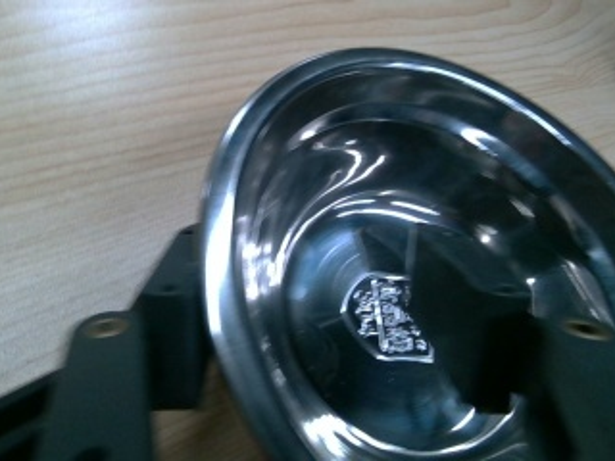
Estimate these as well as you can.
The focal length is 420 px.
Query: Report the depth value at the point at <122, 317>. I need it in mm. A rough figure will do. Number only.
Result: 66
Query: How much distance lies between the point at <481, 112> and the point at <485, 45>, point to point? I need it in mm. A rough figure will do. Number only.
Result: 153
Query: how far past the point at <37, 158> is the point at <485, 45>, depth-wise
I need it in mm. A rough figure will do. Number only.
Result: 127
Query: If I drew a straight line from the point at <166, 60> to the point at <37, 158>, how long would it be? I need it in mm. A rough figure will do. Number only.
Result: 62
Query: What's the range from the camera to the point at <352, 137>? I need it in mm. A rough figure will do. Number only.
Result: 121
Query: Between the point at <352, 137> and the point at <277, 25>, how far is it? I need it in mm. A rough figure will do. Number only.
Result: 96
